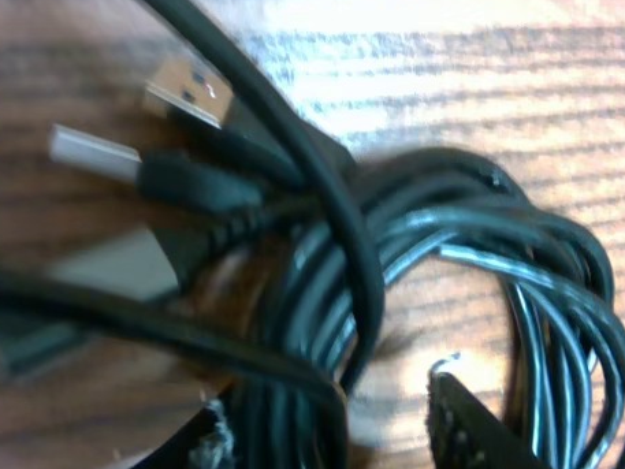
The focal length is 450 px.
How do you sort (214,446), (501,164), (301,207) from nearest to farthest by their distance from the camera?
(214,446) → (301,207) → (501,164)

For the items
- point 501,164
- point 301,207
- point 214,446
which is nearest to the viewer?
point 214,446

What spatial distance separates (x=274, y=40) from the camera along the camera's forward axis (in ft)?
0.29

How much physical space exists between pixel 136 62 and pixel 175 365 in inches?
2.33

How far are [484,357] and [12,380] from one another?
105 millimetres

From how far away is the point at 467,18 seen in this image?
0.10 metres

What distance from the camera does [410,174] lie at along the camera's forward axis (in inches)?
3.69

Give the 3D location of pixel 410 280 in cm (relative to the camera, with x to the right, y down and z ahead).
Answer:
(2.4, 1.1, 10.5)

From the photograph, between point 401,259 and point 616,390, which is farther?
point 616,390

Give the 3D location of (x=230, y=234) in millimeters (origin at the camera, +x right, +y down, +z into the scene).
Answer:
(-15, 0, 85)

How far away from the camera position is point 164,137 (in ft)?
0.28

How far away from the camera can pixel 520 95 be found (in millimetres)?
105

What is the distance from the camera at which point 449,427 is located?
0.247 feet

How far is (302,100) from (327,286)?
0.126 feet

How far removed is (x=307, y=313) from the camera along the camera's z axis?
0.281 feet

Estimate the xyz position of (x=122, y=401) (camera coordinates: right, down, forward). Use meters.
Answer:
(-0.038, 0.033, 0.092)

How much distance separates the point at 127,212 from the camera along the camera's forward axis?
8.7cm

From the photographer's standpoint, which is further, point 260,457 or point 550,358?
point 550,358

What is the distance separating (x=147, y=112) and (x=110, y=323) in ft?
0.13

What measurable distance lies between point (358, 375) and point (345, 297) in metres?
0.02

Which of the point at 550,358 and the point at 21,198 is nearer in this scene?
the point at 21,198

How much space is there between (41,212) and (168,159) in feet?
0.08

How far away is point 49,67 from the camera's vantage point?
81 millimetres
